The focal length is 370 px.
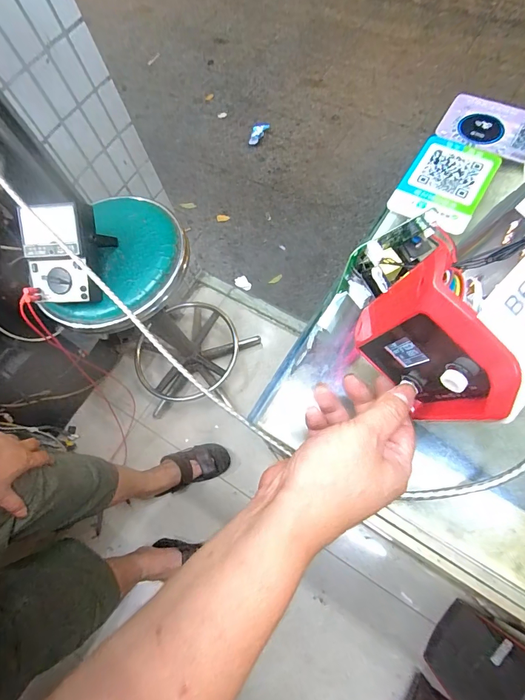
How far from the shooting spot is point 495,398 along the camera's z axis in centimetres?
21.5

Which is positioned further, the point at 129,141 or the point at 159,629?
the point at 129,141

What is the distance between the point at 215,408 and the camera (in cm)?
127.6

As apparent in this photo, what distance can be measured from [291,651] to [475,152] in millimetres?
1270

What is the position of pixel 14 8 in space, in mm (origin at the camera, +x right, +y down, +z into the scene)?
(-394, -542, 585)

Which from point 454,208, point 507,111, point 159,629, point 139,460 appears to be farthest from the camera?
point 139,460

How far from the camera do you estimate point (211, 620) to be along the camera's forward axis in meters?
0.197

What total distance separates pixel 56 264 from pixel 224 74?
2.126 metres

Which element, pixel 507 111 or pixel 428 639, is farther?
pixel 428 639

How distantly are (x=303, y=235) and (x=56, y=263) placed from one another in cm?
122.6

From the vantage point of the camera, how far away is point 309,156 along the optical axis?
6.173 ft

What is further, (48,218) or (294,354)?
(48,218)

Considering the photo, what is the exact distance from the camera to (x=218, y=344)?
1350 millimetres

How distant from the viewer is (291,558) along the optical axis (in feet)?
0.688

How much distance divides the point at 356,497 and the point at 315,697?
47.13 inches

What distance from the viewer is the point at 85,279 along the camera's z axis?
0.631 meters

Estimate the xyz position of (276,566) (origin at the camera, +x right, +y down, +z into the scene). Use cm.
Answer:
(0.8, 12.1, 20.6)

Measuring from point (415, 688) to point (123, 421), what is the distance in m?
1.171

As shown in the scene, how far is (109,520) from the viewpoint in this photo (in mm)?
1224

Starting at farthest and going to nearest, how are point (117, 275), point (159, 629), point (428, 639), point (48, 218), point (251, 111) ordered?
point (251, 111)
point (428, 639)
point (117, 275)
point (48, 218)
point (159, 629)

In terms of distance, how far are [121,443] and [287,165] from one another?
1515mm

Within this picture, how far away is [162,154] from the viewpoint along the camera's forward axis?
1960 mm

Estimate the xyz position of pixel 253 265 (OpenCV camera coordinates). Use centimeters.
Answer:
(-3.9, -37.7, 164.1)
